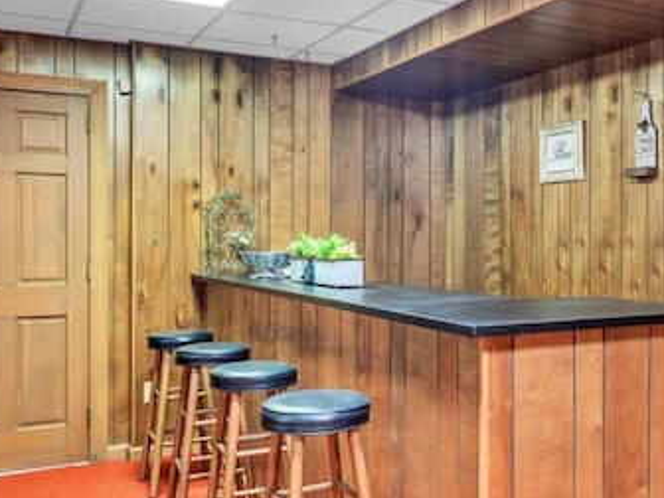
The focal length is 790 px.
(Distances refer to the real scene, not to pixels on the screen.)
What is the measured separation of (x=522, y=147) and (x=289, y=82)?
159 cm

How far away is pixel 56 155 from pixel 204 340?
144cm

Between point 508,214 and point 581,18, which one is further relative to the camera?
point 508,214

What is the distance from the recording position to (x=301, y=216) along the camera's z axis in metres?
5.33

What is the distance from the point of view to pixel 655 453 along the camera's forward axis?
7.66 feet

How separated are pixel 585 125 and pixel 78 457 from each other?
3.49 m

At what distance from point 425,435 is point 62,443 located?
3140 mm

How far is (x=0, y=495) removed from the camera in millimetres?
4338

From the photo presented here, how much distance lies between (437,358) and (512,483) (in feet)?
1.37

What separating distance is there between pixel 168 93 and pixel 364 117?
1.30 m

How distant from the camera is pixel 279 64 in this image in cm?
525

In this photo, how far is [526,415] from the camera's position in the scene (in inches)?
84.5

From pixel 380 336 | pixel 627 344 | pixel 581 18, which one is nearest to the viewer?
pixel 627 344

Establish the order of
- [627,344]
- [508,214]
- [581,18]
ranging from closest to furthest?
[627,344] < [581,18] < [508,214]

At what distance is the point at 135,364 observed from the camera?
4.94 metres

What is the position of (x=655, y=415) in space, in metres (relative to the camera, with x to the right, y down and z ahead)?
(0.99, 0.51, 2.33)

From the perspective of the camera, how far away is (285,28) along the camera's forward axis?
448 cm

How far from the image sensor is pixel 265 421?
2.36 metres

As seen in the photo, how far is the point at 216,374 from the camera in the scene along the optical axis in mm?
3095

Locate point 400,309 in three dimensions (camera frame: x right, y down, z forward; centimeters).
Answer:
(22, 19, 250)

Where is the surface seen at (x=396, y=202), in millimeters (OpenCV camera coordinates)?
(455, -324, 5546)
